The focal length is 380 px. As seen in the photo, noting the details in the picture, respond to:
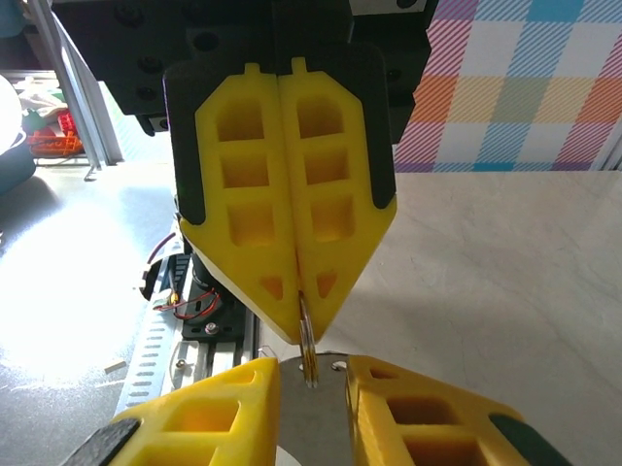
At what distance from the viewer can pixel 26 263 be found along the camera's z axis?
0.51 metres

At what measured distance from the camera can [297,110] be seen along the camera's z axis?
0.09m

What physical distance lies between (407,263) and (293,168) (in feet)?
1.55

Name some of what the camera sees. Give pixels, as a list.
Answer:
- pinched keyring (304, 336)

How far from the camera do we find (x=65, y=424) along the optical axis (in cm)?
35.5

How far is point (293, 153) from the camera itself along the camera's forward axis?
0.285 ft

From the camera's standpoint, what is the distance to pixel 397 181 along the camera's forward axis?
700mm

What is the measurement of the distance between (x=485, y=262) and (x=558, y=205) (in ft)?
0.76

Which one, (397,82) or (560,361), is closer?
(397,82)

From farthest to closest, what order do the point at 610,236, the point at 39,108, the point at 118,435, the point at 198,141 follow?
1. the point at 39,108
2. the point at 610,236
3. the point at 198,141
4. the point at 118,435

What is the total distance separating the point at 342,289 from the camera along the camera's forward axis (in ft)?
0.29

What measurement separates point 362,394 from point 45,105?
0.99 m

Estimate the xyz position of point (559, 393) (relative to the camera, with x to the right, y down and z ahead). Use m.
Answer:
(0.263, 0.166, 0.393)

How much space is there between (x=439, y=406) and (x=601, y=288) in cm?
57.5

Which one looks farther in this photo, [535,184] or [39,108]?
[39,108]

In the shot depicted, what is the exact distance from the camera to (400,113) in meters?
0.14

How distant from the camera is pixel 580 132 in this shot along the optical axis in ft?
2.49

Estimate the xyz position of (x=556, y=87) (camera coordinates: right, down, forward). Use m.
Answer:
(0.459, -0.269, 0.694)
